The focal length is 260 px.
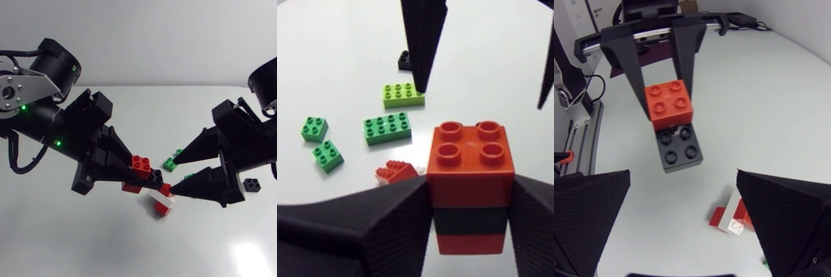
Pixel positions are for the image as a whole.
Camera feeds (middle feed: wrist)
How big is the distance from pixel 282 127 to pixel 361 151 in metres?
0.153

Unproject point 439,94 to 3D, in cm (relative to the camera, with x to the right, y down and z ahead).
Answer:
(3.8, -7.0, 40.7)

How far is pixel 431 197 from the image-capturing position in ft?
0.325

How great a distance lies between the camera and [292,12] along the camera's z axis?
624mm

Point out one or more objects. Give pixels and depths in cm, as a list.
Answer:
- long green brick (388, 129): 34.9 cm
- lime brick (402, 94): 38.5 cm
- red brick (472, 157): 9.6 cm

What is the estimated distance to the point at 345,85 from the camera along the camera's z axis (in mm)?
432

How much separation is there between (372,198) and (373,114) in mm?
327

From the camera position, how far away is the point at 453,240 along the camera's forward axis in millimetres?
115

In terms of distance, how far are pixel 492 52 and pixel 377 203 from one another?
18.49 inches

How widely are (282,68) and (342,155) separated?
0.273 m

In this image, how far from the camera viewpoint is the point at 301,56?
49.2cm

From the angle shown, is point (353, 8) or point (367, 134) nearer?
point (367, 134)

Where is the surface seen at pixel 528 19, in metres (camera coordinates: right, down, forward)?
(0.278, -0.300, 0.552)

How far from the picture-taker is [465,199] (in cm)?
9.6

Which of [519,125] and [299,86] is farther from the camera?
[299,86]

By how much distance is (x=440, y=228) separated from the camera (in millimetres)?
111

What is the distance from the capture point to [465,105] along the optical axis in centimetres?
39.1

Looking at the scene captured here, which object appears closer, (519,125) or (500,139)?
(500,139)
